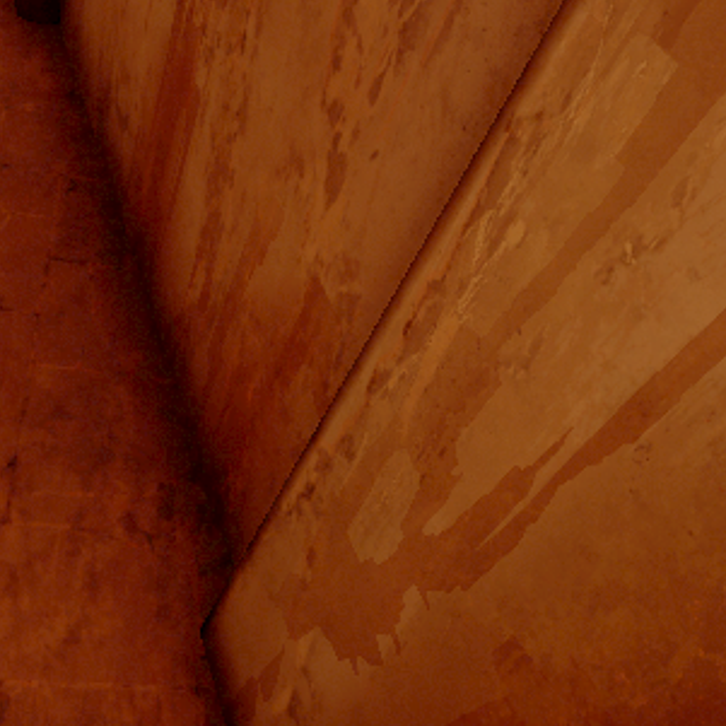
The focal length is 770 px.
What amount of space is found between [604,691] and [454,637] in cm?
36

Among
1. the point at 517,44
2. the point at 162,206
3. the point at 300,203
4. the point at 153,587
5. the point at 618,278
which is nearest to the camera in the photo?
the point at 618,278

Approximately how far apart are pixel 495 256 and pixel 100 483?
2348mm

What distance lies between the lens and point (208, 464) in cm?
338

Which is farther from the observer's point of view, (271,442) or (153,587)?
(153,587)

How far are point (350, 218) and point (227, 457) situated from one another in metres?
1.36

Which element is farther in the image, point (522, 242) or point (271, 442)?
point (271, 442)

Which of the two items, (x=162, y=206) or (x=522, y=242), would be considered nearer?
(x=522, y=242)

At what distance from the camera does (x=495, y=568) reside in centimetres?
149

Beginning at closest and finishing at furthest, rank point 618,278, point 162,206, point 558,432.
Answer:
1. point 618,278
2. point 558,432
3. point 162,206

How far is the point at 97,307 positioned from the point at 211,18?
158cm

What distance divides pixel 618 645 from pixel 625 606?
7 cm

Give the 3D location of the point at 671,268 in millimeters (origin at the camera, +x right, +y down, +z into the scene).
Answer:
(398, -129, 1135)

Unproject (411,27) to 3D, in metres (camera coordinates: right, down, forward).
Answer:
(0.10, -0.82, 1.91)

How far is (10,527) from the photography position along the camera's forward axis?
291 cm

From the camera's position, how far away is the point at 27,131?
447cm

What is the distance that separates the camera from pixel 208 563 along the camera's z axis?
3170 mm

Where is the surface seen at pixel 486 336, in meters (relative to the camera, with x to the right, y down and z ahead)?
(0.20, -0.05, 1.45)

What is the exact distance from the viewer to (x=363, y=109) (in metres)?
2.12

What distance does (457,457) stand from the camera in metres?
1.55

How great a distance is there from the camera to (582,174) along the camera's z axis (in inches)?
48.9

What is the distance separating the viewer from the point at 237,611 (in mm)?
2610

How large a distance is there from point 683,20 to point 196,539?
269cm
